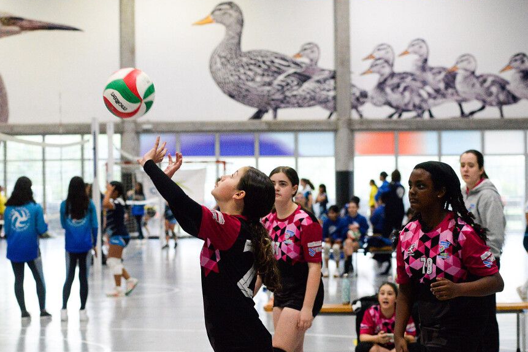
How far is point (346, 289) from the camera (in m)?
8.17
